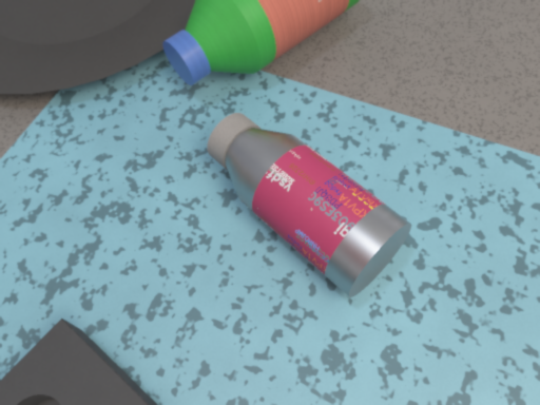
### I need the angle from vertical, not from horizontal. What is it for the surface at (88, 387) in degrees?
90°

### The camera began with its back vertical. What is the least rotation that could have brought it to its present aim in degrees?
61°

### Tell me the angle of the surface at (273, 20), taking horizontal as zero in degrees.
62°

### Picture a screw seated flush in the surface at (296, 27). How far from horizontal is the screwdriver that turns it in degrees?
3°

